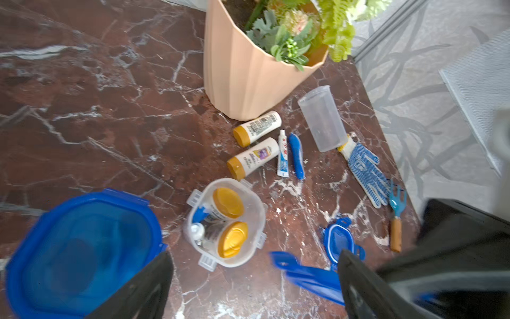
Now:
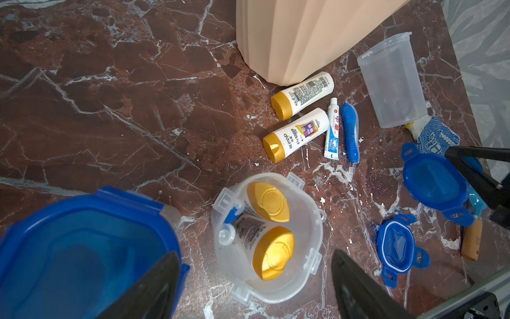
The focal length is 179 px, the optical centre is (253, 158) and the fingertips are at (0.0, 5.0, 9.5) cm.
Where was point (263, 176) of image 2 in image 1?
[222, 181]
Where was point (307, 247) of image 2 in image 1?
[256, 230]
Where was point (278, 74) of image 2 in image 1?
[237, 112]
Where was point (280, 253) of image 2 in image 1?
[237, 237]
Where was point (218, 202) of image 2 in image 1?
[190, 199]
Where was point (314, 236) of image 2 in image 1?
[260, 222]
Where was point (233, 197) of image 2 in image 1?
[201, 195]
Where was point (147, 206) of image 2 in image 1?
[138, 199]
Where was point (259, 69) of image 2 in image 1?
[222, 109]
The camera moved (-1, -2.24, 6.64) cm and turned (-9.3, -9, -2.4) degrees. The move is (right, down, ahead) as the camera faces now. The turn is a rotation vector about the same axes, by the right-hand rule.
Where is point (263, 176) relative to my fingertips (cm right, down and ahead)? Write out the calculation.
Same point in image 1: (222, 181)
Lens distortion: small
Without the rotation = (222, 181) rotated by (9.3, 9, 2.4) degrees = (250, 151)
Parallax in y = 151 - 176 = -25 px
Pixels from centre = 151 - 158 = -7 px
Depth = (focal length * move down - pixels from centre * move ahead) / parallax = (179 * (-2.24) - (-7) * 6.64) / (-25) = (-400.96 - (-46.48)) / (-25) = -354.48 / (-25) = 14.2 cm
Right of the camera = (x - centre x) * depth / focal length = (263 - 253) * 14.2 / 179 = 0.8 cm
Down from the camera = (y - centre y) * depth / focal length = (176 - 158) * 14.2 / 179 = 1.4 cm
Offset = (right, down, depth) - fingertips = (0.8, 1.4, 14.2) - (0.0, 5.0, 9.5) = (0.8, -3.6, 4.7) cm
Is that point where the fingertips would close? no
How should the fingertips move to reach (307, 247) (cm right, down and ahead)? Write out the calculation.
Same point in image 1: (256, 230)
Lens distortion: small
Without the rotation = (256, 230) rotated by (9.3, 9, 2.4) degrees = (281, 199)
Parallax in y = 199 - 247 = -48 px
Pixels from centre = 199 - 158 = 41 px
Depth = (focal length * move down - pixels from centre * move ahead) / parallax = (179 * (-2.24) - 41 * 6.64) / (-48) = (-400.96 - 272.24) / (-48) = -673.2 / (-48) = 14.0 cm
Right of the camera: about 4.3 cm
Down from the camera: about 6.5 cm
Offset = (right, down, depth) - fingertips = (4.3, 6.5, 14.0) - (0.0, 5.0, 9.5) = (4.3, 1.5, 4.5) cm
Is that point where the fingertips would close? no
